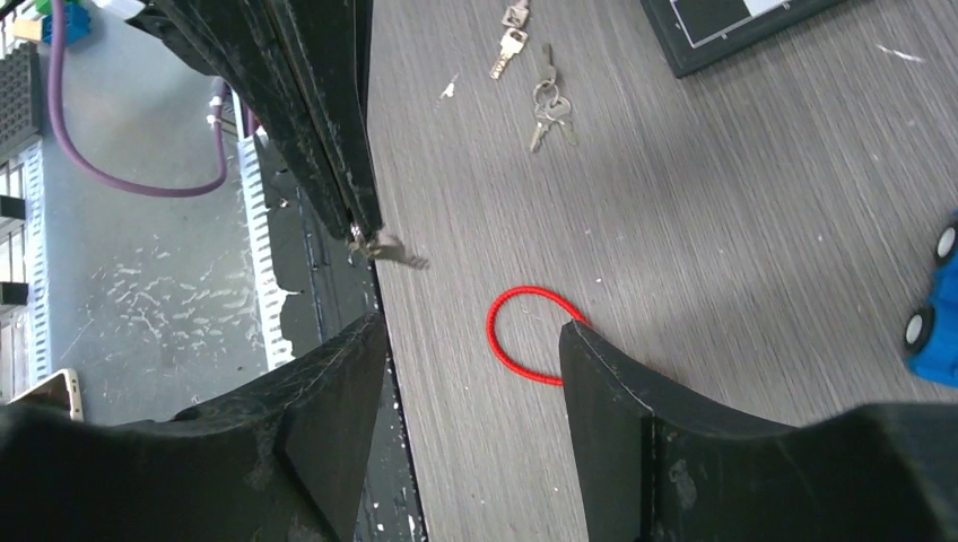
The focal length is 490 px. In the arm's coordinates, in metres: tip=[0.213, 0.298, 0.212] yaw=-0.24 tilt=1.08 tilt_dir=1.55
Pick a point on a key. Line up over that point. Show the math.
Key: at (513, 38)
Going straight down, the gripper lands at: (589, 340)
Error right in the picture ≈ -0.048 m
Error up in the picture ≈ 0.232 m
Picture right, in the arm's axes = (cos(yaw), sin(yaw)) = (cos(-0.24), sin(-0.24)) = (0.971, -0.238)
Picture up, in the arm's axes = (-sin(yaw), cos(yaw)) = (0.238, 0.971)
Move = error right × picture right + error up × picture up = -0.048 × (0.971, -0.238) + 0.232 × (0.238, 0.971) = (0.009, 0.237) m
Target = tip + move = (0.213, 0.298) + (0.009, 0.237) = (0.222, 0.535) m
Length of the move = √(0.009² + 0.237²) = 0.237 m
Already lined up (within 0.02 m)? 0.237 ≥ 0.02, so no
